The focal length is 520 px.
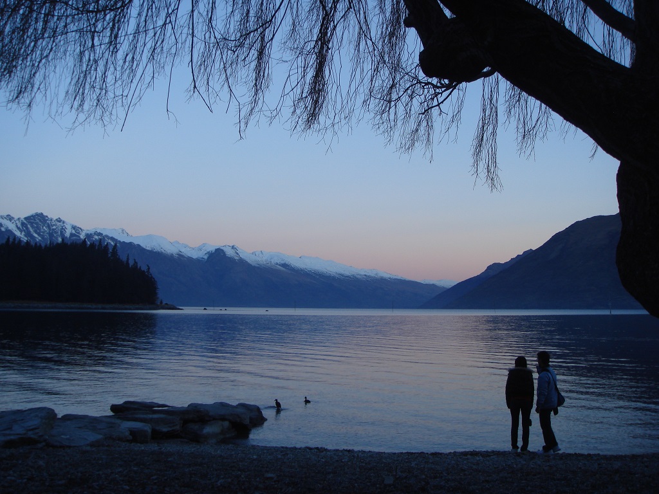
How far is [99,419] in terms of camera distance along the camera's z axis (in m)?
13.3

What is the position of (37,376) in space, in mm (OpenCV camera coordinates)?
(-14387, 6378, 25453)

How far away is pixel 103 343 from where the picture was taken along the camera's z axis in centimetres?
4584

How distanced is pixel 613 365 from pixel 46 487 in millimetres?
36980

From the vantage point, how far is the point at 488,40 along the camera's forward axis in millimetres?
4137

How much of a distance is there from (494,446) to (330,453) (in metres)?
5.39

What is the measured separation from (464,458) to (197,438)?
7.60 m

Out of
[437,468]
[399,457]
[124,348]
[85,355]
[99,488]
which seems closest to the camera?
[99,488]

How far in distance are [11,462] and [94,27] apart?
6205mm

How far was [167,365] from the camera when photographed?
3250cm

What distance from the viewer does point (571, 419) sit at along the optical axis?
17609mm

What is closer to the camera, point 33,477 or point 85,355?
point 33,477

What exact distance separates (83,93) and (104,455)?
590 centimetres

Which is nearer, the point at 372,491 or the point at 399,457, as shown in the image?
the point at 372,491

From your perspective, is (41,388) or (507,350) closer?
(41,388)

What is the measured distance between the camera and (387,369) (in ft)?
106

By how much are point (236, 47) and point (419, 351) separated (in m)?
42.7

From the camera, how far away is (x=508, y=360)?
1475 inches

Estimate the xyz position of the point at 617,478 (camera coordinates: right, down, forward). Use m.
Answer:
(3.74, 3.01, 6.72)

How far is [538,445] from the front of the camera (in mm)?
13938

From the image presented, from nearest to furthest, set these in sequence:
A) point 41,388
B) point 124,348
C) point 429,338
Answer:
point 41,388 → point 124,348 → point 429,338

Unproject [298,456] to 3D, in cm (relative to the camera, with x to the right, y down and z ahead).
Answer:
(-61, 410, 1013)

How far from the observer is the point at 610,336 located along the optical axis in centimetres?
6850
